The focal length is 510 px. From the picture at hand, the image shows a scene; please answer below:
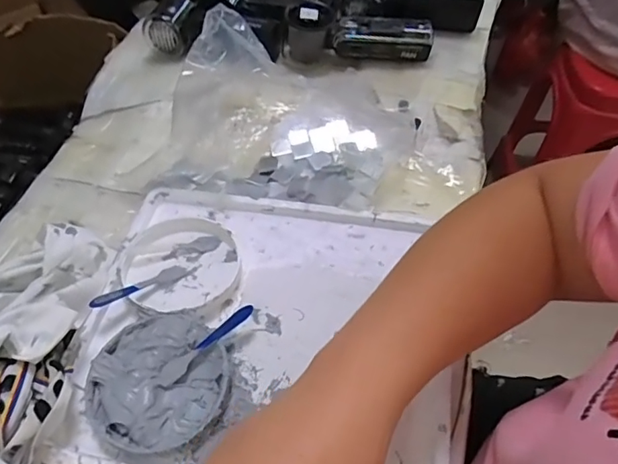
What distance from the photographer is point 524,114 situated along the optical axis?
4.590 ft

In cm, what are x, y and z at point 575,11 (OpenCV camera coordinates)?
(50.8, -42.4, 105.6)

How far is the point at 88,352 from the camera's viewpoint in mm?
372

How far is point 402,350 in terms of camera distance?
0.27 metres

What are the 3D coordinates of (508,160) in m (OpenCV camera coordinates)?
(0.535, -0.193, 1.454)

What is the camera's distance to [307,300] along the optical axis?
0.40 meters

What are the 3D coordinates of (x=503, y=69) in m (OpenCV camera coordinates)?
(0.550, -0.463, 1.543)

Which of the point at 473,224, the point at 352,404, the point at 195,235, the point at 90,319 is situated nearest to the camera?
the point at 352,404

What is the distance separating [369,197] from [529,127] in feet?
3.60

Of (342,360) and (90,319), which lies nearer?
(342,360)

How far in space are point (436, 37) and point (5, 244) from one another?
51.3 cm

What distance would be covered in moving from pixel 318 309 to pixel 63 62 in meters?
0.84

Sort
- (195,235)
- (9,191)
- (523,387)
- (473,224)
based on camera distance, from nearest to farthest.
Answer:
(473,224) → (195,235) → (523,387) → (9,191)

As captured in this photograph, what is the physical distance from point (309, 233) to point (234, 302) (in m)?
0.09

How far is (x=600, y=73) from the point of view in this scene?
1.02 meters

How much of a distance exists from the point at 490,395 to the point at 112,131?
0.49 m

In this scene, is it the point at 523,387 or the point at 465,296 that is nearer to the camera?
the point at 465,296

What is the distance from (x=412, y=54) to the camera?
1.942 feet

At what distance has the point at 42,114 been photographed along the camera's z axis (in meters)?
1.05

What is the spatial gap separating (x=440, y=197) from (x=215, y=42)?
26.9cm

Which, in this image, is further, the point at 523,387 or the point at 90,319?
the point at 523,387

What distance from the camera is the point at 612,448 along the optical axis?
20.9 cm

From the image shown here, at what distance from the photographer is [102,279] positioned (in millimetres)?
408
